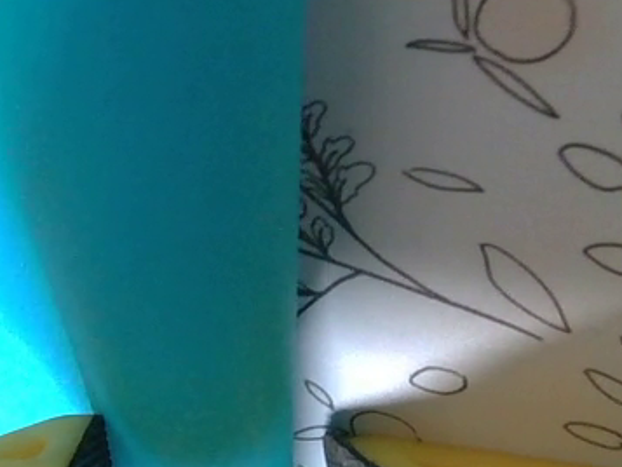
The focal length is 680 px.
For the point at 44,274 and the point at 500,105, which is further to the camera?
the point at 44,274

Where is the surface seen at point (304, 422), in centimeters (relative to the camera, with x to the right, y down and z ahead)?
(-0.1, 2.5, 9.3)

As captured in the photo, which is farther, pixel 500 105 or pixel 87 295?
pixel 87 295

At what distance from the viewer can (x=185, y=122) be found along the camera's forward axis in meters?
0.063

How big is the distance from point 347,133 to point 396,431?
42mm

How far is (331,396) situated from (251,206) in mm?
31

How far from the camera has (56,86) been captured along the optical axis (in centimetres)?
6.7

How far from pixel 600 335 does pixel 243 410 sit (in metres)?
0.044

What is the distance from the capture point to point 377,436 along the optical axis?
8.8 cm

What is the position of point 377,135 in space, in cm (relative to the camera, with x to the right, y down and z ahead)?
(0.6, -0.9, 6.1)

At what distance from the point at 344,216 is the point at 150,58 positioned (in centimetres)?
2.4

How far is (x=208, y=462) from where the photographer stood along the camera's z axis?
9.6 centimetres

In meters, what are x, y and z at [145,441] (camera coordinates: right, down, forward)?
(-0.024, 0.030, 0.098)

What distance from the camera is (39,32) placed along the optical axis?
0.210 feet

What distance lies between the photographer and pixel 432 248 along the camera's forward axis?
6.7cm

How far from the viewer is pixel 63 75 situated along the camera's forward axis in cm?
6.6

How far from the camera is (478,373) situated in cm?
7.5

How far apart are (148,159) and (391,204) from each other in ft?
0.080

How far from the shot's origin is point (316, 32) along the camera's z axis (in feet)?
0.185

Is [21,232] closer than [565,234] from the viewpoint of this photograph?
No

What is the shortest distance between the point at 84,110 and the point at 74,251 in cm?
2.1
